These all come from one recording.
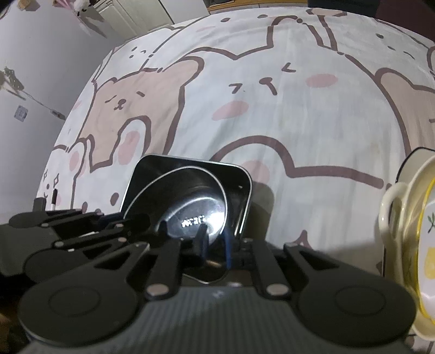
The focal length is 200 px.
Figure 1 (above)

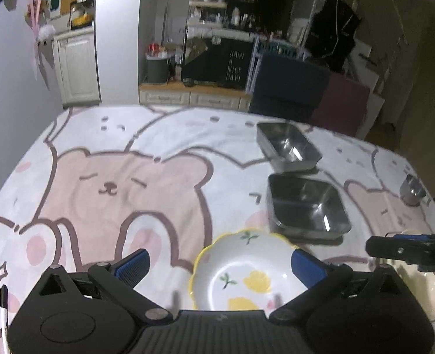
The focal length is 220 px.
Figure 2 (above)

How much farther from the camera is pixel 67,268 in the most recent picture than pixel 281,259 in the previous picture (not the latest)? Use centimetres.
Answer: 14.2 cm
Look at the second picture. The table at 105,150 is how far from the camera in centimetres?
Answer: 39.7 cm
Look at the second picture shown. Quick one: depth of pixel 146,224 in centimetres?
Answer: 29.2 cm
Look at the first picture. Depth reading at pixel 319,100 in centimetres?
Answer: 22.0 cm
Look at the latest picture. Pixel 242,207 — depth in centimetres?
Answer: 33.9 cm
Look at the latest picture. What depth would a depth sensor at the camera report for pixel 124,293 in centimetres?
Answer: 6.7 cm
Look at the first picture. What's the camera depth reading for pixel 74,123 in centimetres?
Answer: 42.3 cm
